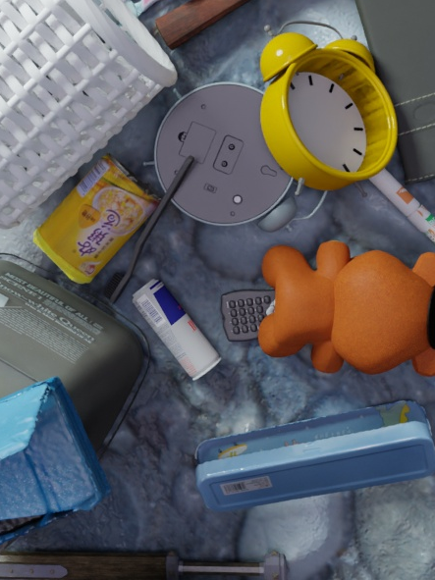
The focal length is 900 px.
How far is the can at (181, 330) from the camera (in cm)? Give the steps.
Edges: (142, 286), (209, 372)
Actual size: about 9.7 cm
Size in the image = sqrt((209 - 142)^2 + (372 - 286)^2) = 109 px
Distance from the camera = focal length * actual size / size in the image = 900 * 9.7 / 109 = 80.1 cm
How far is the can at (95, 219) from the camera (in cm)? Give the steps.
Edges: (134, 178), (55, 264)
Actual size: about 10.3 cm
Size in the image = sqrt((134 - 55)^2 + (264 - 178)^2) = 117 px
Distance from the camera = focal length * actual size / size in the image = 900 * 10.3 / 117 = 79.2 cm
